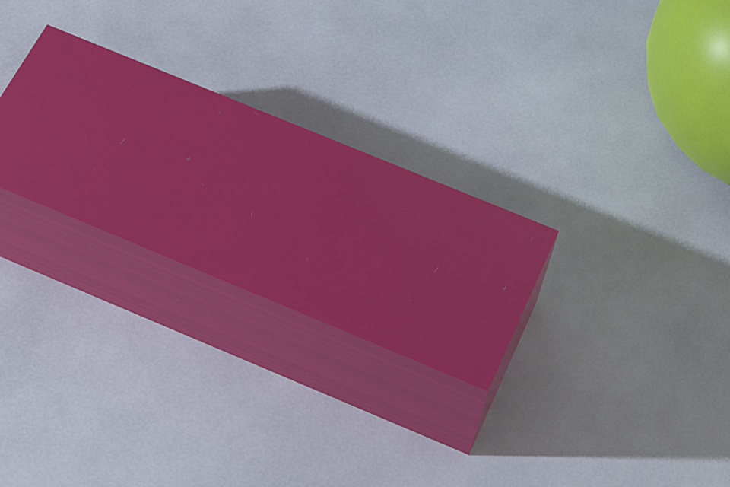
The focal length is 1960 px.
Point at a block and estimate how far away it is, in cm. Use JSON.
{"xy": [265, 237], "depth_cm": 46.3}
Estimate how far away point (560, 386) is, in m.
0.490
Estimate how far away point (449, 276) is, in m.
0.461
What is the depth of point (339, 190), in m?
0.471
